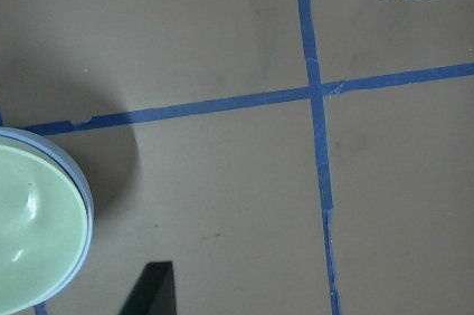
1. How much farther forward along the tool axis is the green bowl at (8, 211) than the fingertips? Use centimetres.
22.6
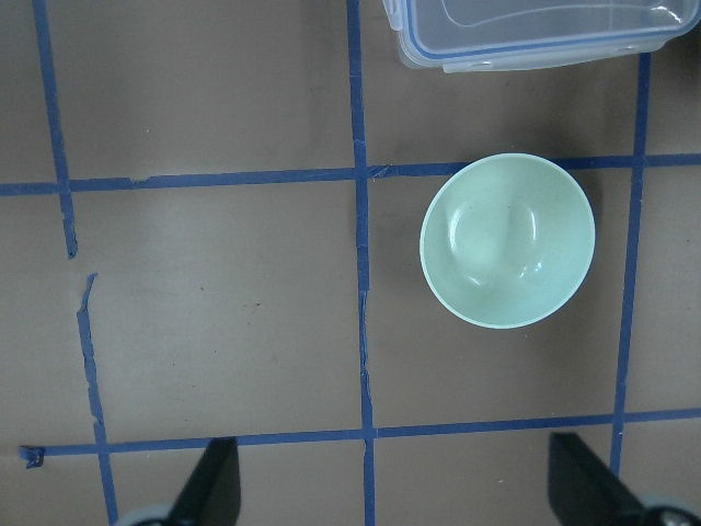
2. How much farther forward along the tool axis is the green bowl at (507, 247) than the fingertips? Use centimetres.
29.1
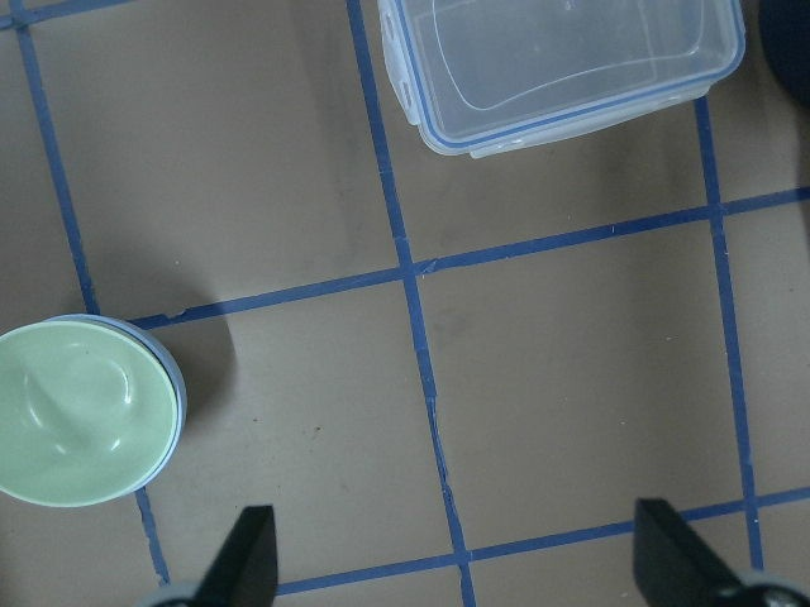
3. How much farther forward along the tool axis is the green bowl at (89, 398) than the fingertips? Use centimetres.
28.2
